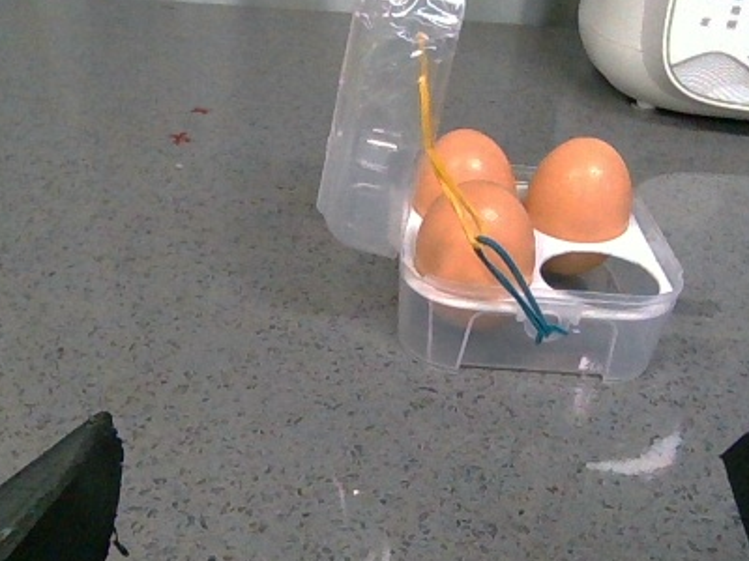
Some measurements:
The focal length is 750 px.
In the gripper's forward direction, the gap from the tips to the smooth orange-brown egg at (469, 156) measures 7.6 inches.
The TCP must translate sideways to align with the smooth orange-brown egg at (469, 156), by 1.3 inches to the right.
